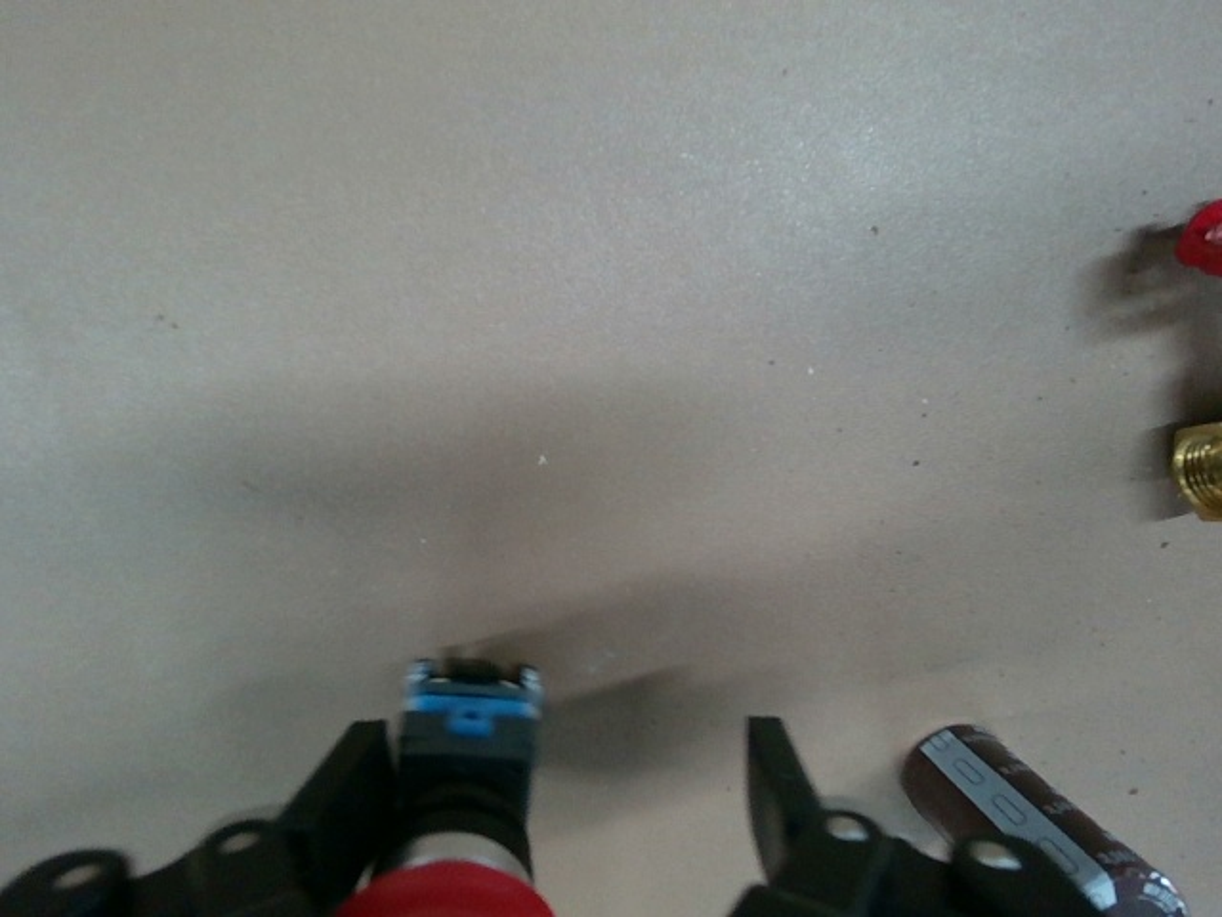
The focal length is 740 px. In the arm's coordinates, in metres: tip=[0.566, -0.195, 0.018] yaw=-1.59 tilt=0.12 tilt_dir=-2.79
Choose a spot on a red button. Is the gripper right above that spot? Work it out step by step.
Red button: pixel (455, 843)
Where the gripper would land: (572, 689)
Error right in the image ≈ -0.019 m
Error up in the image ≈ 0.004 m
Image right, in the arm's axes = (cos(yaw), sin(yaw)) = (cos(-1.59), sin(-1.59)) = (-0.019, -1.000)
Image up, in the arm's axes = (-sin(yaw), cos(yaw)) = (1.000, -0.019)
Move = error right × image right + error up × image up = -0.019 × (-0.019, -1.000) + 0.004 × (1.000, -0.019) = (0.004, 0.019) m
Target = tip + move = (0.566, -0.195) + (0.004, 0.019) = (0.570, -0.176) m
Distance to move = √(0.004² + 0.019²) = 0.019 m
Lined up (within 0.02 m)? 0.019 < 0.02, so yes
